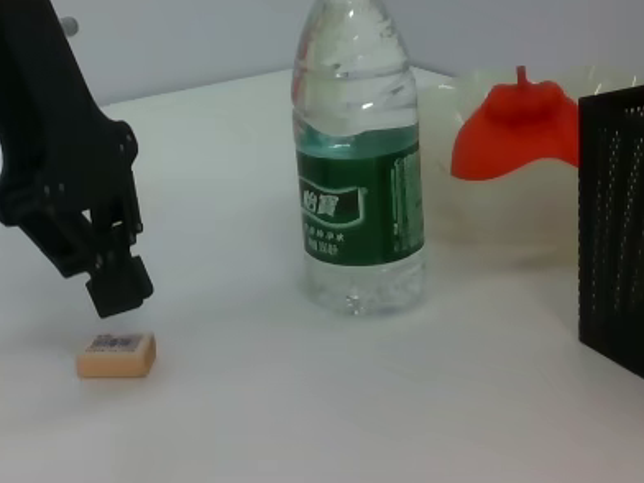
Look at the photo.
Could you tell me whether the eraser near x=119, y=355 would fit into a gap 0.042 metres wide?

yes

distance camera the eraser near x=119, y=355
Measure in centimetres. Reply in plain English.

Relative to the camera, the eraser near x=119, y=355 sits at a depth of 43.8 centimetres.

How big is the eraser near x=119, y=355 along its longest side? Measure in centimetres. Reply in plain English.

From one end to the other, the eraser near x=119, y=355 is roughly 3.4 centimetres.

